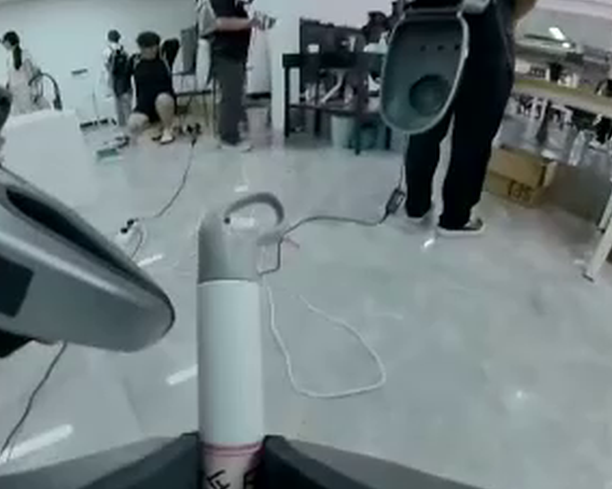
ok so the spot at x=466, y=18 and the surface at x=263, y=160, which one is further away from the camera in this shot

The surface at x=263, y=160.

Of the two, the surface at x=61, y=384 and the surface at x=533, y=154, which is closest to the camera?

The surface at x=61, y=384.

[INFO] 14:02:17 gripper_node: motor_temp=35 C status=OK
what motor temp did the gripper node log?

35 C

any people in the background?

Yes, several people.

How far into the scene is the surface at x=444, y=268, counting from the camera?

1.29m.

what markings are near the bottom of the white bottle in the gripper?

There's a thin reddish line around it with dark lettering below.

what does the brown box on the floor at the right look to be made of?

It looks like cardboard.

